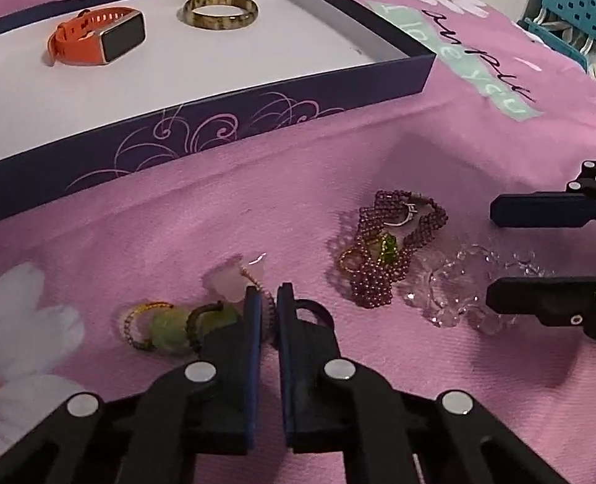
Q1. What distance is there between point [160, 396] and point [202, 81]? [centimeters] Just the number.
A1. 19.0

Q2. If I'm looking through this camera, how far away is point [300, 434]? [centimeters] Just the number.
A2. 7.1

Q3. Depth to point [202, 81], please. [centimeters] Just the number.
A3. 20.8

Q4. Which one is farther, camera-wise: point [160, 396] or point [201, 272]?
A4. point [201, 272]

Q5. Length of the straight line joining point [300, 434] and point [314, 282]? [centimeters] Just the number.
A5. 7.9

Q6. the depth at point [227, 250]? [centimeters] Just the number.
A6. 14.8

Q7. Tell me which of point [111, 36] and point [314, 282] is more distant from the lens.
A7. point [111, 36]

